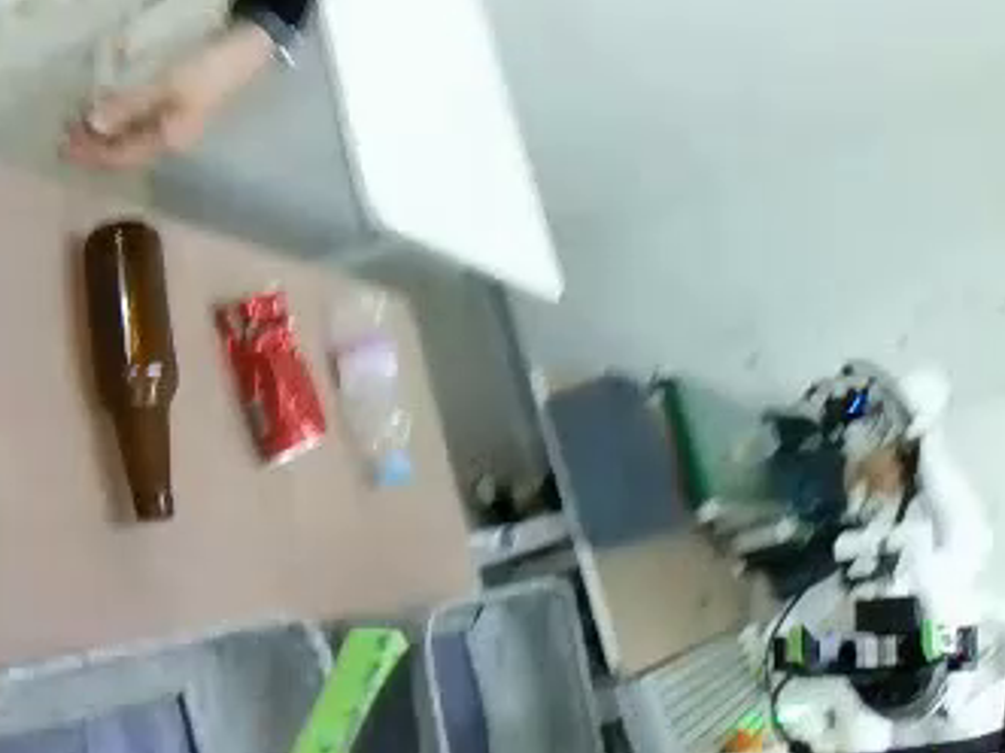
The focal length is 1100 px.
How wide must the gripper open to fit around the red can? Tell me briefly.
Side to side, the width of the red can is about 5.9cm.
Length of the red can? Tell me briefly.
Tip to tip, the red can measures about 12.3cm.
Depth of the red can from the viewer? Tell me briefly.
The red can appears at a camera distance of 79.1cm.
